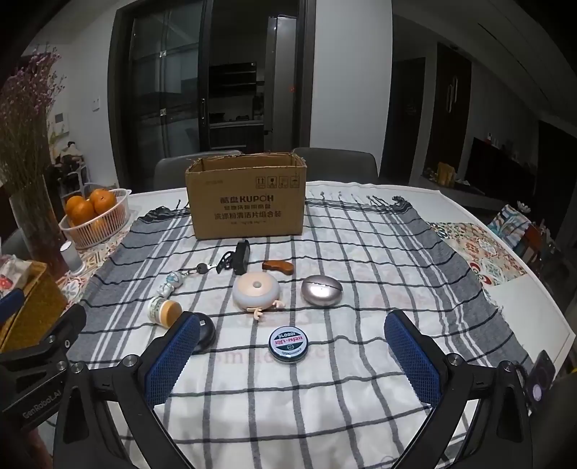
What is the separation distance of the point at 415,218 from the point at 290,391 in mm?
558

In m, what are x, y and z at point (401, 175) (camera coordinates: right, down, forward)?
(1.636, -1.087, 2.890)

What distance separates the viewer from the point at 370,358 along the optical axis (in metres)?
0.251

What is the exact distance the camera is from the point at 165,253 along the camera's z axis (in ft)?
1.358

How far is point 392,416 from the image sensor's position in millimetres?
182

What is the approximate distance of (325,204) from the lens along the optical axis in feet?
2.030

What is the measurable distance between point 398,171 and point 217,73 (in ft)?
10.443

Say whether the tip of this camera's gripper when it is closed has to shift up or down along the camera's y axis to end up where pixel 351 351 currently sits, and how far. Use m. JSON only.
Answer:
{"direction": "down", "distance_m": 0.097}

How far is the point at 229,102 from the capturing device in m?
2.981

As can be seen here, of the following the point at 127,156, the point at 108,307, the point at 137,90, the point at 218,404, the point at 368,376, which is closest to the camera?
the point at 218,404

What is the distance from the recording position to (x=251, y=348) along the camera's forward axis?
26.2 centimetres

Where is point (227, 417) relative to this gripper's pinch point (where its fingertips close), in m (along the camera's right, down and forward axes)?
(-0.071, 0.148, 0.055)

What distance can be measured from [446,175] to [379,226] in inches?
95.50

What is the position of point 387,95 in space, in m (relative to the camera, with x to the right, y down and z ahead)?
(0.712, -1.136, 1.252)

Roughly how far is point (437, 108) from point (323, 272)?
2909mm

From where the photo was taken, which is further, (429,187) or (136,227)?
(429,187)

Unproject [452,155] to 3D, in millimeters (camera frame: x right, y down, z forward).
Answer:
(2214, -1280, 2266)

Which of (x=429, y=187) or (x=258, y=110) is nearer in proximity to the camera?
(x=429, y=187)

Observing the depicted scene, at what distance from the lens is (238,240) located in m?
0.457

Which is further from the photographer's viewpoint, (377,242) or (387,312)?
(377,242)

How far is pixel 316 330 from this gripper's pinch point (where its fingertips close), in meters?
0.181

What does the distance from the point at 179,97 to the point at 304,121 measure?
3.133ft

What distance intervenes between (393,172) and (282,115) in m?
2.255

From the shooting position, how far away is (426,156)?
90.81 inches

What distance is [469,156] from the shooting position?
2.210 meters

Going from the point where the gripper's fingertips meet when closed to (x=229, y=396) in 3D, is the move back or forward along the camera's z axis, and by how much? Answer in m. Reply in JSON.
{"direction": "forward", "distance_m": 0.077}

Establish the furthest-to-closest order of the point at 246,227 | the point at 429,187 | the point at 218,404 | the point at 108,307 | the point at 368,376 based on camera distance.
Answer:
the point at 429,187 → the point at 246,227 → the point at 108,307 → the point at 368,376 → the point at 218,404
